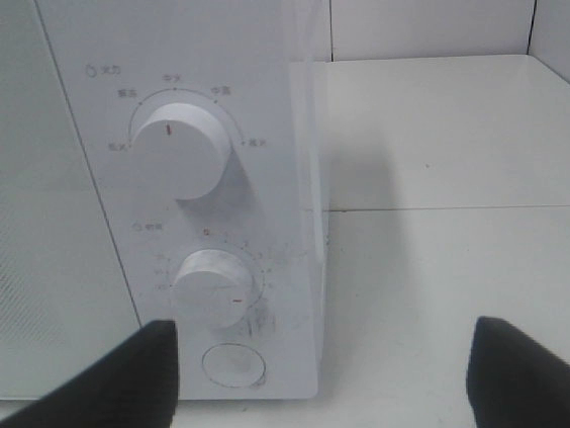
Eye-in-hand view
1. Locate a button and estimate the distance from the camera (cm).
(x=233, y=365), 29 cm
